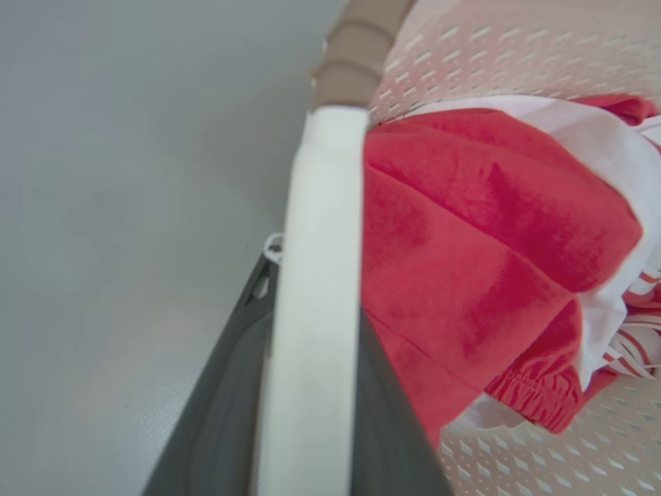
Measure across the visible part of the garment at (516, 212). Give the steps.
Actual size: about 13.9 cm
Endpoints: (511, 407), (519, 97)
Size in the image = sqrt((519 - 511)^2 + (407 - 97)^2) = 310 px
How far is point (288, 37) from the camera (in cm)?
17.0
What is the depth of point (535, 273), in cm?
11.9
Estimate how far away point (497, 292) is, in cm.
11.7
